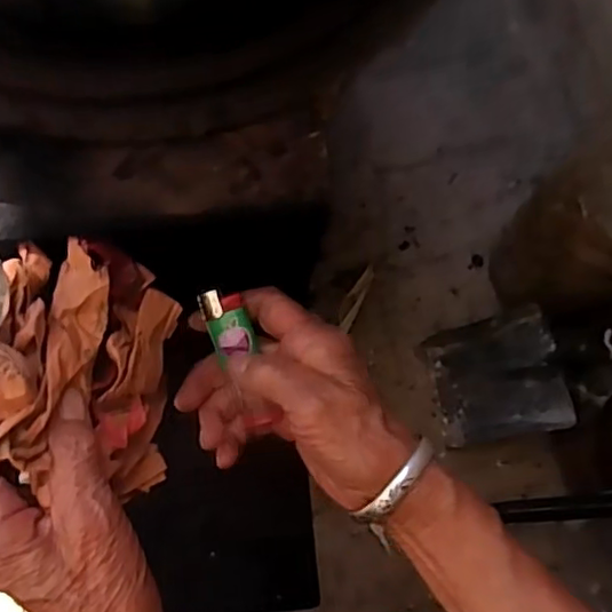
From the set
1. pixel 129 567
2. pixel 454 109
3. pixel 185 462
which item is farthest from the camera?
pixel 454 109

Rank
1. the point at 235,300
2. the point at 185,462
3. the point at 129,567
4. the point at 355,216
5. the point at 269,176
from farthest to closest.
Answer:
the point at 355,216 → the point at 185,462 → the point at 235,300 → the point at 269,176 → the point at 129,567

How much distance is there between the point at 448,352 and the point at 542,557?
0.741 ft

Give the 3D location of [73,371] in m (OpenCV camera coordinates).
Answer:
(-0.102, 0.029, 0.292)

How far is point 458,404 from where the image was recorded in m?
0.751

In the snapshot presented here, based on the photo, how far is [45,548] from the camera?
261 mm

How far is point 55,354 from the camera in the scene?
0.285 meters

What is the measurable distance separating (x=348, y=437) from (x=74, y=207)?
6.59 inches

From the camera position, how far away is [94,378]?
1.015 ft

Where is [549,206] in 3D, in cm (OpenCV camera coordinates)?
(20.5, -8.2, 63.7)

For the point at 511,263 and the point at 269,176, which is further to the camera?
the point at 511,263

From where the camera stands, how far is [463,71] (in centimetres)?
87.5

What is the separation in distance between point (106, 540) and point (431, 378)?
545mm

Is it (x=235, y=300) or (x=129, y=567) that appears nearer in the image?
(x=129, y=567)

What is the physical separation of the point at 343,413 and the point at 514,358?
42.6 cm

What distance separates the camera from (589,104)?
0.795 metres

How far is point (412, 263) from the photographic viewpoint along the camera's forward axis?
0.798 m

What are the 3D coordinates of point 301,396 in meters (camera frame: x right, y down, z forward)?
(-0.003, 0.045, 0.338)

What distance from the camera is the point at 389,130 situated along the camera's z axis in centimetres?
84.0

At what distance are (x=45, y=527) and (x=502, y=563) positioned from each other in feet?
0.678

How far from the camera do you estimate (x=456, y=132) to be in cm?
85.9

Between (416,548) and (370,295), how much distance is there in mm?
460

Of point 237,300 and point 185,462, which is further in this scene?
point 185,462
